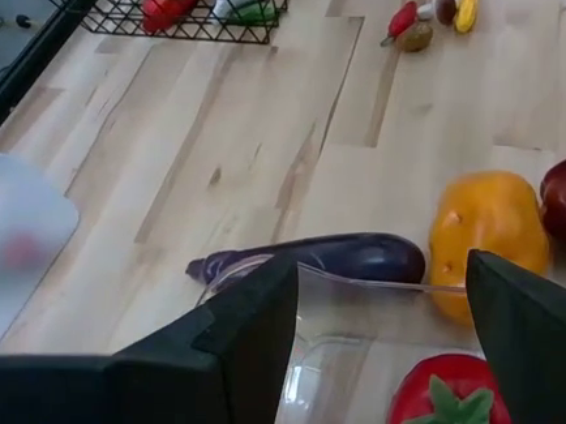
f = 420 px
Operator: To push the yellow-orange pepper at pixel (488, 221) toward the purple eggplant at pixel (365, 256), which side of the yellow-orange pepper at pixel (488, 221) does my hand go on, right or left, from the camera's view?
Robot: right
Operator: If the yellow-orange pepper at pixel (488, 221) were nudged slightly to the left in the image, would the gap between it and the purple eggplant at pixel (365, 256) in the photo shrink?
Robot: yes
